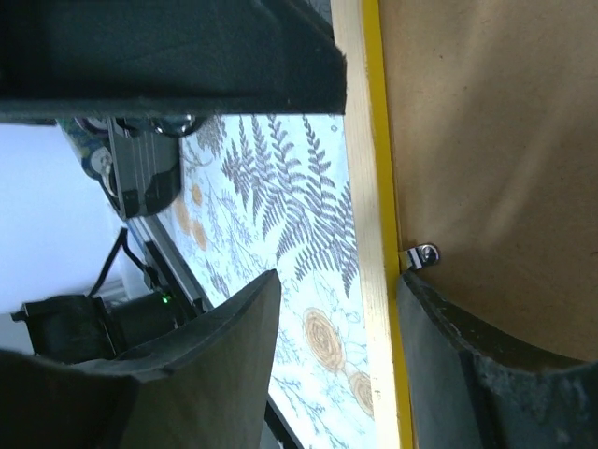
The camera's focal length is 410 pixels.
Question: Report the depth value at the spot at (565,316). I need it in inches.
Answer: About 4 in.

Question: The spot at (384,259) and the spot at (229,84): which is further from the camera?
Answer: Probably the spot at (384,259).

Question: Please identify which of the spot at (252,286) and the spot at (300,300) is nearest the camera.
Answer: The spot at (252,286) is nearer the lens.

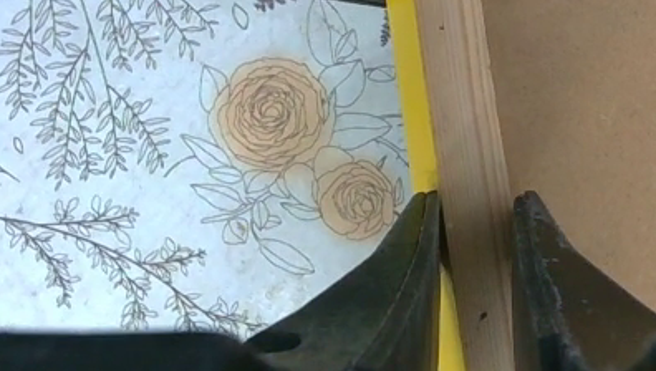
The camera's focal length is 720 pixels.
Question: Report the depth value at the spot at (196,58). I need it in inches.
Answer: About 10 in.

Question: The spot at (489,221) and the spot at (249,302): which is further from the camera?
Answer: Probably the spot at (249,302).

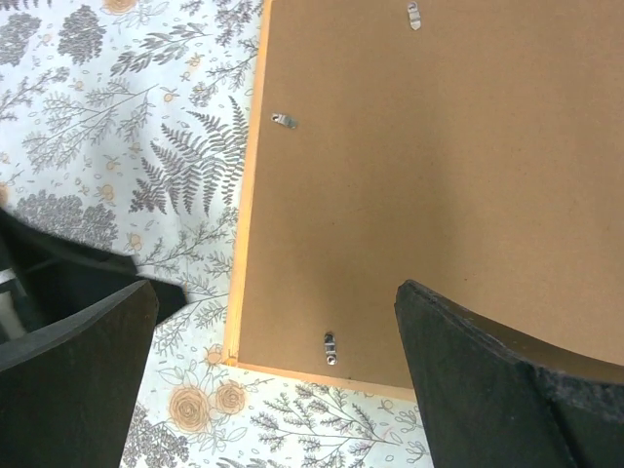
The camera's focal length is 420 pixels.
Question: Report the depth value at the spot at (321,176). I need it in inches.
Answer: About 14 in.

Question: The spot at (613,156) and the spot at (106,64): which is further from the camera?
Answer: Probably the spot at (106,64).

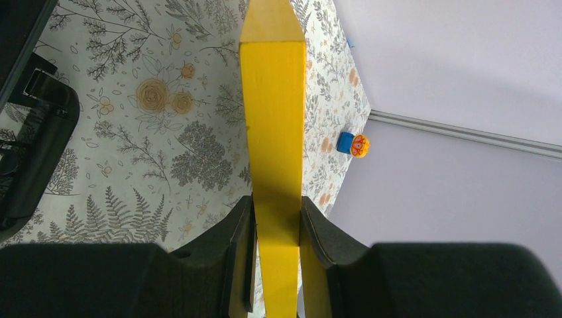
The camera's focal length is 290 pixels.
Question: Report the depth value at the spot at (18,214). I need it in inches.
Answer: About 9 in.

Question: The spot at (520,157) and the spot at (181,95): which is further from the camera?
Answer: Probably the spot at (520,157).

